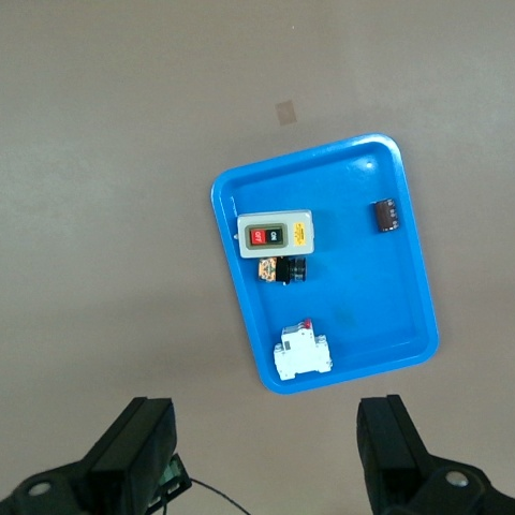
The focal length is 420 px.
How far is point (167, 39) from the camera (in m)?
0.564
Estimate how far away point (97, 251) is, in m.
0.611
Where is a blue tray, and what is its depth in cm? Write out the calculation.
Location: (365, 294)
Edge pixels: (299, 151), (356, 378)
Apparent span = √((356 - 299)² + (378 - 151)²) = 234 px
Actual span ≈ 33.0 cm
Depth = focal length × actual span / apparent span = 420 × 33.0 / 234 = 59.2 cm
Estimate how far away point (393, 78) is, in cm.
56.7
